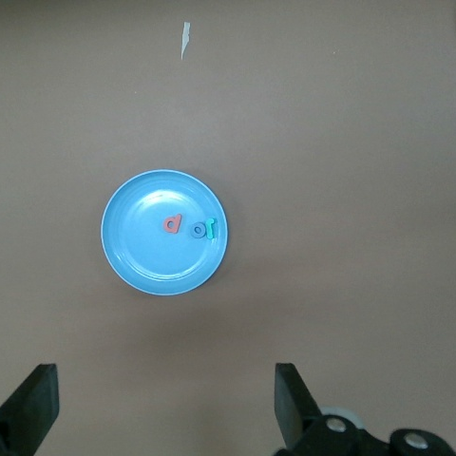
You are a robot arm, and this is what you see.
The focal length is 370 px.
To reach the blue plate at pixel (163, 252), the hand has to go left.
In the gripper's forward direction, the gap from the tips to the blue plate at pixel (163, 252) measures 427 mm.
